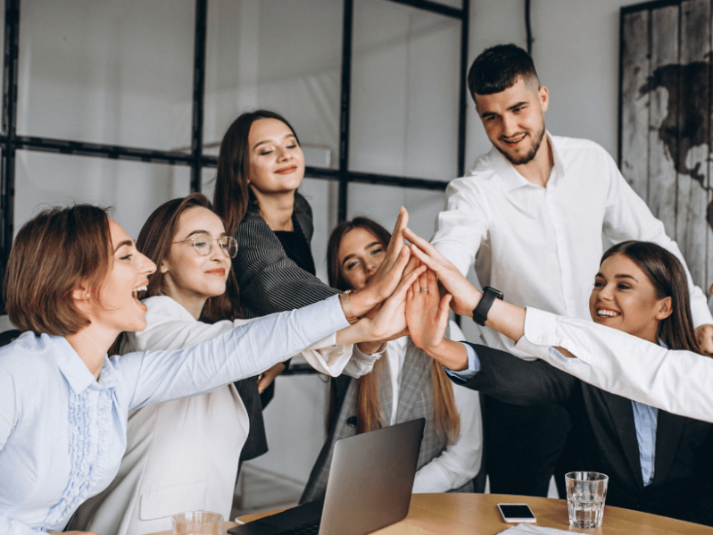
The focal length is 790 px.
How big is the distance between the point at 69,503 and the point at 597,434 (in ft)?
3.99

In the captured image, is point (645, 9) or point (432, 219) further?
point (432, 219)

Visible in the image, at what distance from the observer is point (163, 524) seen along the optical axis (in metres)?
1.76

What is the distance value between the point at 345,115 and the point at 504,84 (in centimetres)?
184

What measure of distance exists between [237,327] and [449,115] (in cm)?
308

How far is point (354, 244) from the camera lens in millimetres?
2552

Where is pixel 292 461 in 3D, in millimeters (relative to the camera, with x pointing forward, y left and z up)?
(3972, 322, -975)

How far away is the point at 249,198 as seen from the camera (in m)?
2.34

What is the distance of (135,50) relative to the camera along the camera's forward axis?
11.7ft

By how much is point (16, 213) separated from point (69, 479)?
2037 mm

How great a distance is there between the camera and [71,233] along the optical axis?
60.0 inches

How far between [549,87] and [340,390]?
2.44m

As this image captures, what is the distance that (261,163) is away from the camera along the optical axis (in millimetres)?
2312

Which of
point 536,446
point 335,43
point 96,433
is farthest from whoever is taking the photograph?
point 335,43

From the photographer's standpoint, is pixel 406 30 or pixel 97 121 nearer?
pixel 97 121

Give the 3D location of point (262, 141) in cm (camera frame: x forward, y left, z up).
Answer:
(232, 27, 37)

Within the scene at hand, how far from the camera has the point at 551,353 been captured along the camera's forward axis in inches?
63.2

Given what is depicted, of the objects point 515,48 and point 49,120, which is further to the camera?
point 49,120

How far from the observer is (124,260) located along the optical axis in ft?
5.26

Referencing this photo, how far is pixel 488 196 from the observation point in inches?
100

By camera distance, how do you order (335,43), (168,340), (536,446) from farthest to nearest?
(335,43)
(536,446)
(168,340)

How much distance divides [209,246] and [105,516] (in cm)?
69

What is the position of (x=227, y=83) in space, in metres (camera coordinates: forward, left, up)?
(3.79, 0.62, 0.88)
